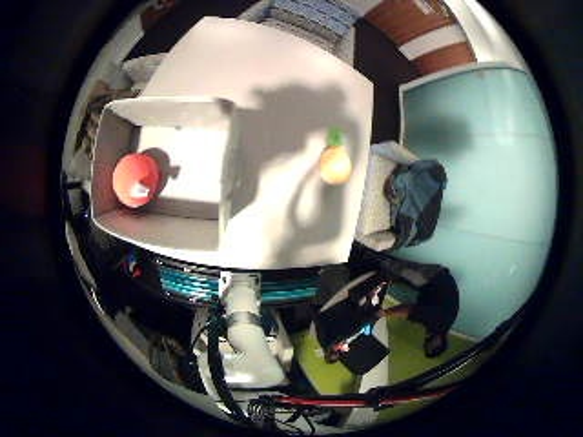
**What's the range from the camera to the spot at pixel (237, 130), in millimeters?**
244 mm.

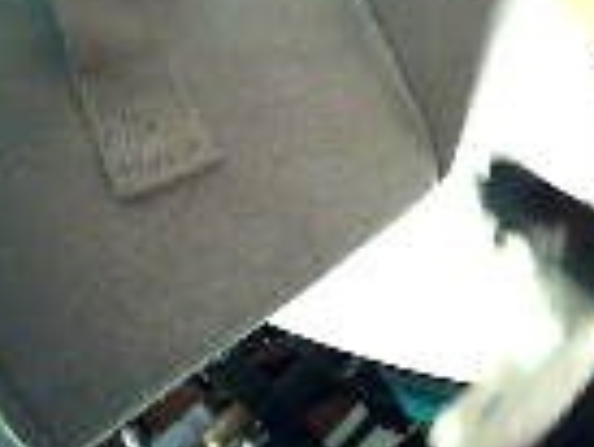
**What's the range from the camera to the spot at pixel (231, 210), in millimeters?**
85 mm.

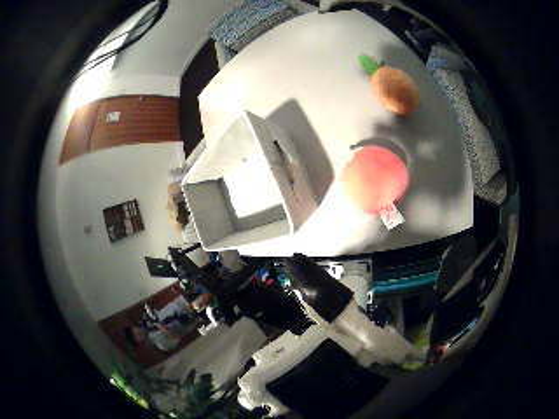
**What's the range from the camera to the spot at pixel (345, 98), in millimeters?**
220 mm.

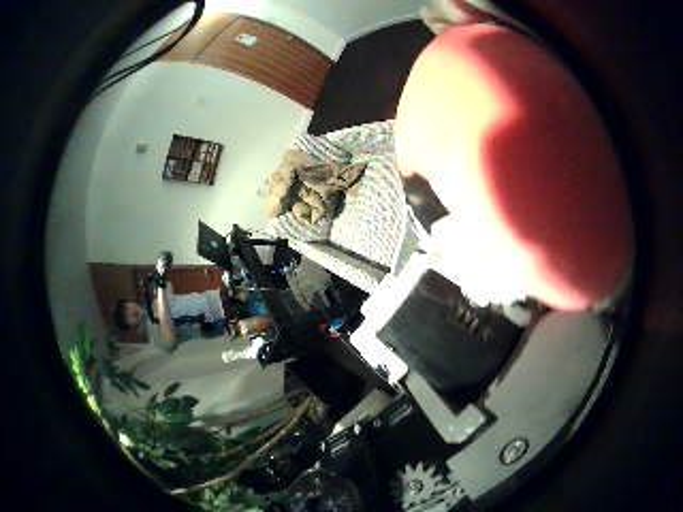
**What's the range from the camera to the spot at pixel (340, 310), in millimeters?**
917 mm.

